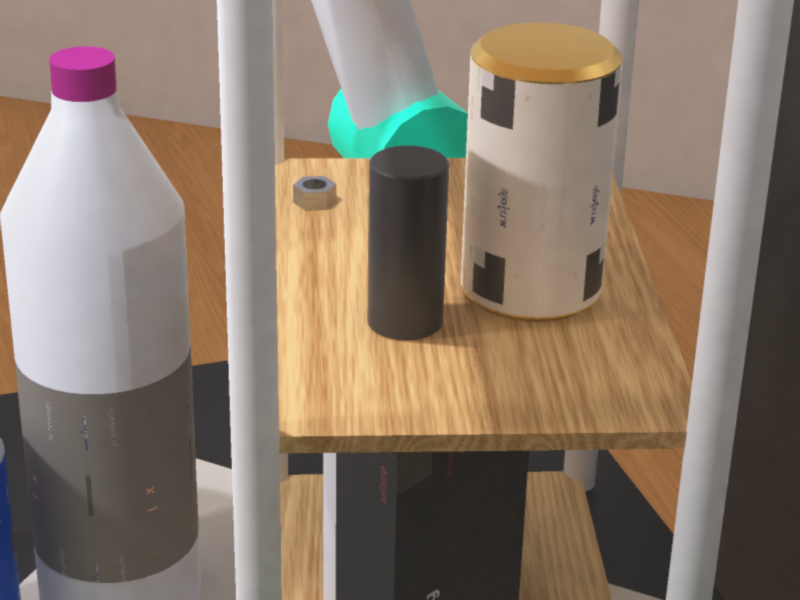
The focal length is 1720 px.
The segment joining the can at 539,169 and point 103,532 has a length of 0.30m.
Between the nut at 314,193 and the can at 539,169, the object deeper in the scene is the nut.
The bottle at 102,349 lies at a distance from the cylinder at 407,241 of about 0.17m.
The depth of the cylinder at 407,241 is 0.74m.
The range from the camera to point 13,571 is 0.88m.
